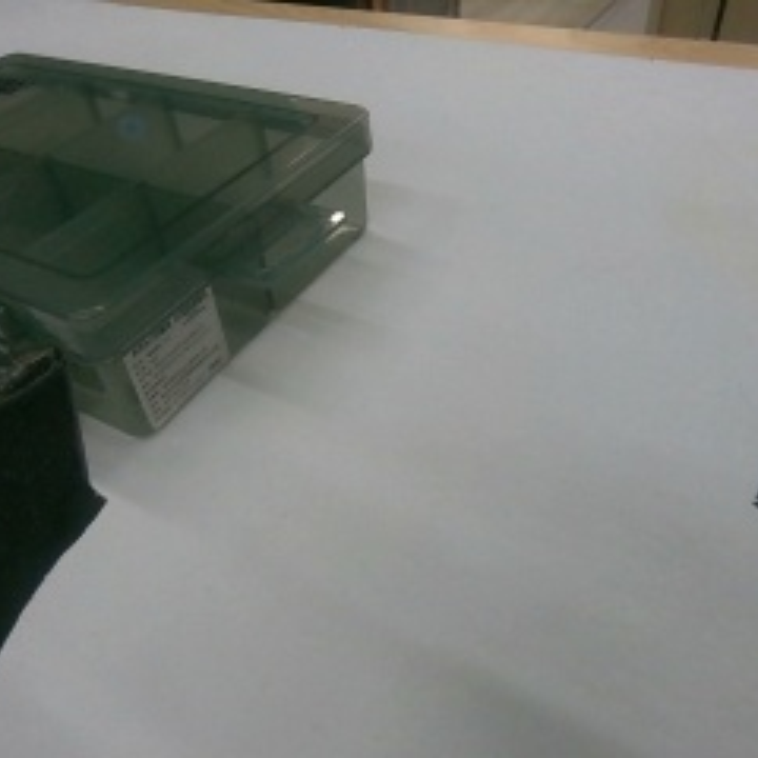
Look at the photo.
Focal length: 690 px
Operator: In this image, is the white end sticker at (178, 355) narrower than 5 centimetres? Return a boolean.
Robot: True
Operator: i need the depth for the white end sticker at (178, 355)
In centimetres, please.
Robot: About 19.5 centimetres
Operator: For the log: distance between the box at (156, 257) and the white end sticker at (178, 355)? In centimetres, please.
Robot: About 2.9 centimetres
